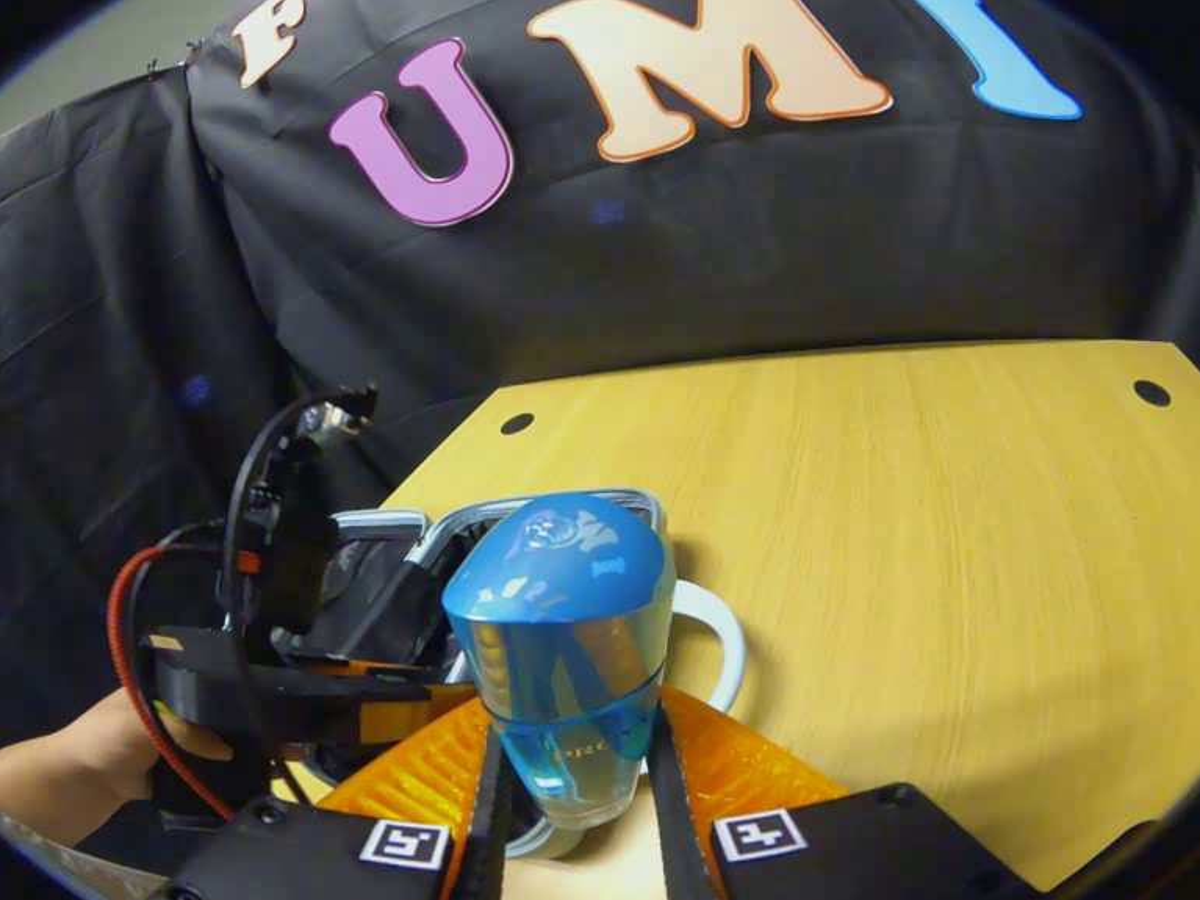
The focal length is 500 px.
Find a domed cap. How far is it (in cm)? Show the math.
Location: (559, 562)
Edge pixels: (465, 560), (666, 555)
Apparent span = sqrt((666 - 465)**2 + (560 - 555)**2) = 201 px
Real span ~ 3.6 cm
Distance from the camera = focal length * real span / apparent span = 500 * 3.6 / 201 = 9.0 cm
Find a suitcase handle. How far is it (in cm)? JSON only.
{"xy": [723, 634], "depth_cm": 29.3}
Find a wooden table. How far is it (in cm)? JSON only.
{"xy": [903, 525], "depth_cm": 35.9}
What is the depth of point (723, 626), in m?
0.298
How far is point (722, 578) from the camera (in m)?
0.399
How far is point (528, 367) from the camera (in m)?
0.823
